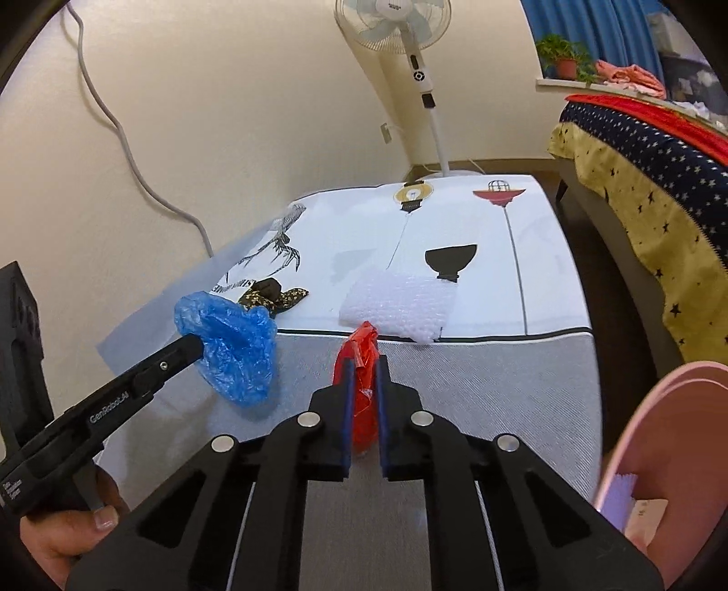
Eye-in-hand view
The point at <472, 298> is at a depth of 22.5 centimeters.
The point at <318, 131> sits 65.2 centimeters from the camera.
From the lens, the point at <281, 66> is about 48.3 centimeters away.
